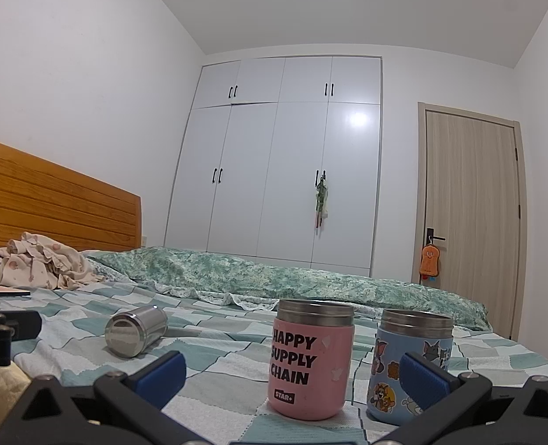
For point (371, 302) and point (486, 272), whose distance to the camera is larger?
Point (486, 272)
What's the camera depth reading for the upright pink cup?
Around 0.9 ft
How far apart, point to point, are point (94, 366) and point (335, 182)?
Around 7.5 ft
